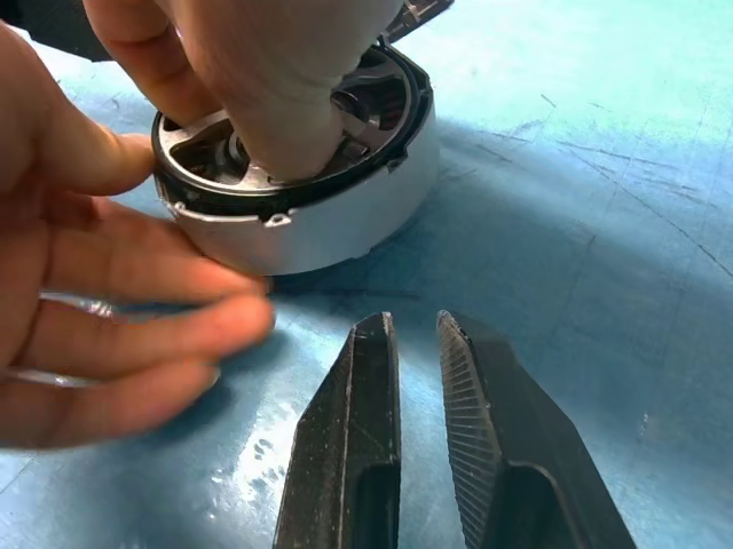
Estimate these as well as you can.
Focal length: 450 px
In this photo, does the spot at pixel (503, 522) lie less than 0.091 metres from the point the shot was taken from? Yes or no?
Answer: Yes.
From the camera's point of view, how much farther is the spot at pixel (471, 164) than the spot at pixel (384, 68) in m? Roughly is fine.
Answer: 0.03 metres.
what is distance of the spot at pixel (100, 439) to the camera
[m] Roughly is fine.
Answer: 0.11 metres.
From the camera, how far is the spot at pixel (214, 333) in m? Roughly is fine.
Answer: 0.12 metres.
please estimate depth for the spot at pixel (683, 504)
[m] Roughly is fine.
Answer: 0.11 metres.
I'm wondering how far the spot at pixel (44, 129) is from the spot at pixel (100, 439). [m] Roughly is fine.
Answer: 0.07 metres.
Range to the spot at pixel (44, 129) in m? Roughly is fine.
Answer: 0.09 metres.
